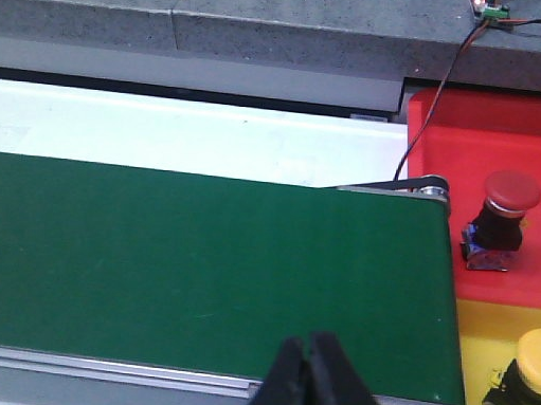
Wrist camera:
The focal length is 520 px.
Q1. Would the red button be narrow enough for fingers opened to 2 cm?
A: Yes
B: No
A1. B: No

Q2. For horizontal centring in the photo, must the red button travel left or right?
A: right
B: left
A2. B: left

